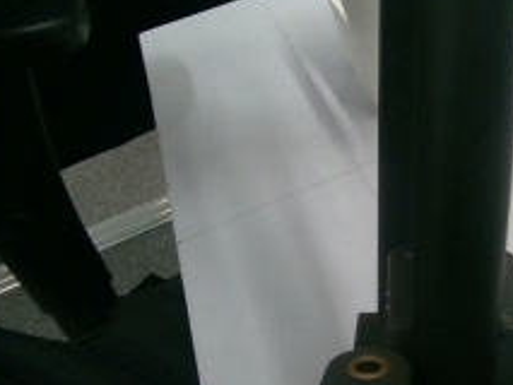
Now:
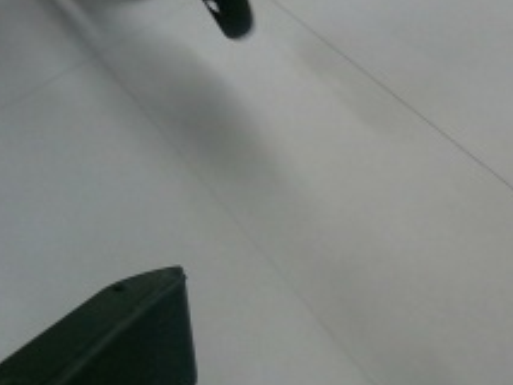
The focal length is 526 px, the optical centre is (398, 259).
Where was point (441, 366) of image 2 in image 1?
out of view
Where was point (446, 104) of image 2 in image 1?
out of view
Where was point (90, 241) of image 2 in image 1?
hidden
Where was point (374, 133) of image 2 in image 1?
out of view
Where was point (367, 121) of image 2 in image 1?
out of view
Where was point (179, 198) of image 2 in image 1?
hidden
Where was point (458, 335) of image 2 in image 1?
out of view
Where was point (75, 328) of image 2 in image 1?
on the gripper
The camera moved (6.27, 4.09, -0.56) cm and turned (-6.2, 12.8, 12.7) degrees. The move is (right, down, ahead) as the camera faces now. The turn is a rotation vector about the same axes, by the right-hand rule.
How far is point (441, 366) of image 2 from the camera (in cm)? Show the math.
Match in image 1: out of view, so can't triangulate
Estimated depth ≈ 18.1 cm
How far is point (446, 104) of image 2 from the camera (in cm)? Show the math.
Match in image 1: out of view, so can't triangulate
Estimated depth ≈ 23.7 cm
